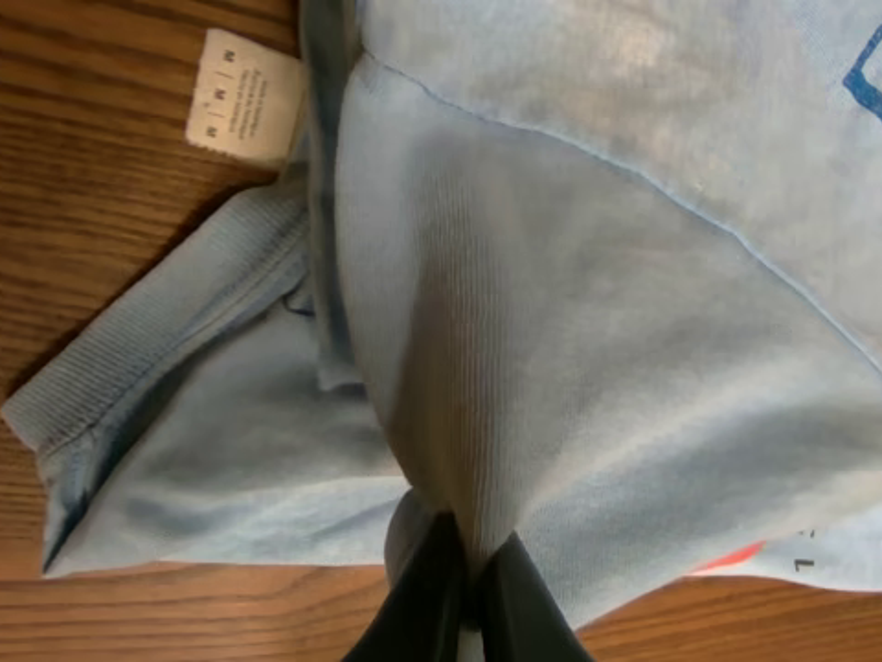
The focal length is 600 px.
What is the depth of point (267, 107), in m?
0.142
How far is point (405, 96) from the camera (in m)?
0.145
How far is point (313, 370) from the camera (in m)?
0.164
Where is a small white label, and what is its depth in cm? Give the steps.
Position in the image: (248, 83)
Endpoints: (231, 156), (261, 46)
Apparent size = √((261 − 231)² + (156 − 46)²) = 114 px
Real size ≈ 2.6 cm
Distance = focal length × real size / apparent size = 600 × 2.6 / 114 = 13.7 cm
